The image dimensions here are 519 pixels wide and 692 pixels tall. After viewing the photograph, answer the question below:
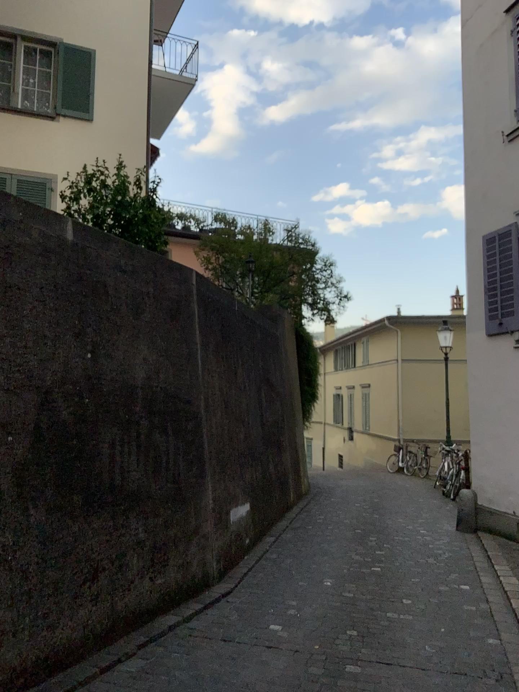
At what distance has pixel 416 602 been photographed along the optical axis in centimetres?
461

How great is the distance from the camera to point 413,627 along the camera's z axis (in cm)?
411

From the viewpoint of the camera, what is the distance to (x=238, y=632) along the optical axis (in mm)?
3914

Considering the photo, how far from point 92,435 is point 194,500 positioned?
4.75ft

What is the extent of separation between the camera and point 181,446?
476 centimetres

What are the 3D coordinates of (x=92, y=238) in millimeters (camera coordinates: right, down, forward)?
(-1161, -730, 3994)

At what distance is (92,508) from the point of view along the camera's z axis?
11.9 ft

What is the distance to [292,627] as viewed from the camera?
4031mm

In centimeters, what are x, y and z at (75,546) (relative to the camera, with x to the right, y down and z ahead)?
(-110, 120, 344)

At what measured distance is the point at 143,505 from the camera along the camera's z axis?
13.7ft

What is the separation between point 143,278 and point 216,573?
2576 mm

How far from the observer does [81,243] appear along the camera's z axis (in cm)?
385

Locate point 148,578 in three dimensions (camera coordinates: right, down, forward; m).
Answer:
(-0.79, 1.66, 4.10)

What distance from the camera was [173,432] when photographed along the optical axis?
466 centimetres

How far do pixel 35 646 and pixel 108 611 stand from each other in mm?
647
